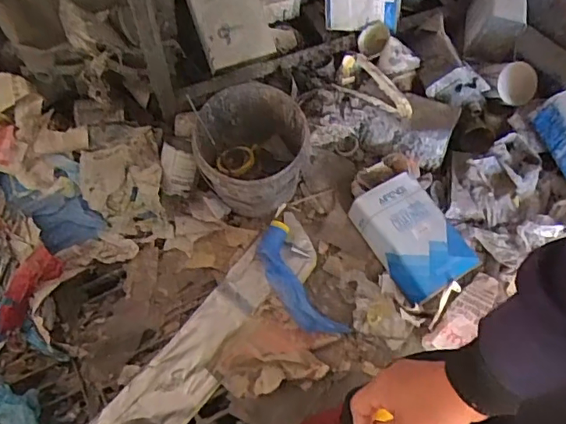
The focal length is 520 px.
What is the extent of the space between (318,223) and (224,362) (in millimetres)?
429

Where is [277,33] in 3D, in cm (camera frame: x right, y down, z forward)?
(-1.6, -49.4, 144.4)

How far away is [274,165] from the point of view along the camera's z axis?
1.395m

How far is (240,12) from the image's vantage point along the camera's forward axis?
4.404 feet

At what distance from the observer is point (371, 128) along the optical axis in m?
1.334

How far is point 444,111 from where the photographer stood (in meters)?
1.322

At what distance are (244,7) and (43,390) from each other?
104.7 centimetres

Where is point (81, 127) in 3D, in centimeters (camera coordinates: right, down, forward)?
(-53.3, -22.4, 138.3)

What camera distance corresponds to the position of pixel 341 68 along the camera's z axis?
4.577ft

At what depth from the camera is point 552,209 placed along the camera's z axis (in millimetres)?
1260

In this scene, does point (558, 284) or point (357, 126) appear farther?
point (357, 126)

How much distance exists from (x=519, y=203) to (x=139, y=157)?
36.94 inches

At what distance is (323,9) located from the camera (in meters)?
1.562

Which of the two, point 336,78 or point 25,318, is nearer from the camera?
point 25,318

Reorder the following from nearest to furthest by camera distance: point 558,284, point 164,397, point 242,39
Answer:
point 558,284, point 164,397, point 242,39

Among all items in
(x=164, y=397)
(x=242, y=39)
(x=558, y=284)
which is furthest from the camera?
(x=242, y=39)

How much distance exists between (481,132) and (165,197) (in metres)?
0.843

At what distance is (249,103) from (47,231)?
597 millimetres

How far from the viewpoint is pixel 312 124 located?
52.03 inches

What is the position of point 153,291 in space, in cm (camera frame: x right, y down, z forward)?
(-32.3, 19.7, 130.2)

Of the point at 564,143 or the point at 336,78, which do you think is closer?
the point at 564,143

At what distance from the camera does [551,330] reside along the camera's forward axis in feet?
1.331

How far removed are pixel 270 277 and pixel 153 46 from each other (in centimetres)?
59.4
